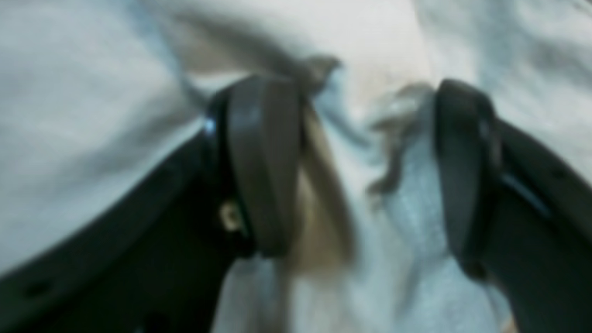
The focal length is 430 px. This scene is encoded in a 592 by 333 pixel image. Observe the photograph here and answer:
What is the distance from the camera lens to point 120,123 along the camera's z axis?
0.119 metres

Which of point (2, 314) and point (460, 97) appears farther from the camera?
point (460, 97)

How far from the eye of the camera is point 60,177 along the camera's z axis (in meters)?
0.122

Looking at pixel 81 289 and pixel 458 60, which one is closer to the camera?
pixel 81 289

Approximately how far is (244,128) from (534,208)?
0.183 feet

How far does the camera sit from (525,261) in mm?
74

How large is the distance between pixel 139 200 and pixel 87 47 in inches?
2.37

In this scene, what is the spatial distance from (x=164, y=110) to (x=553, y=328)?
0.335 feet

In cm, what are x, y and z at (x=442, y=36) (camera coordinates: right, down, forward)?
(4.0, -3.6, 11.1)

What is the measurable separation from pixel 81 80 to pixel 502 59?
112 millimetres

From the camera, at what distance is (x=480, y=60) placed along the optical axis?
0.109 m

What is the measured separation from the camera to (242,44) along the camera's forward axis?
109mm

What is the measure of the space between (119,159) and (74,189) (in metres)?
0.014

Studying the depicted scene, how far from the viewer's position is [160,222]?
0.076 m

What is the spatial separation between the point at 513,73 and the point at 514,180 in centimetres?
4.6

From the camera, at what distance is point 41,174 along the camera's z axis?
123mm

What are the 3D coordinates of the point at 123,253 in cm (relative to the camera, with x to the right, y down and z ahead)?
(-2.5, 1.3, 6.8)

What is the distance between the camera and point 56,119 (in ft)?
0.396

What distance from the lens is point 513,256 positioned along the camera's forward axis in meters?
0.078

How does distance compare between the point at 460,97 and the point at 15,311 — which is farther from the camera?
the point at 460,97

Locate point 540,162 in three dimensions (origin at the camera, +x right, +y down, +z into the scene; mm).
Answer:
(46, -1, 74)
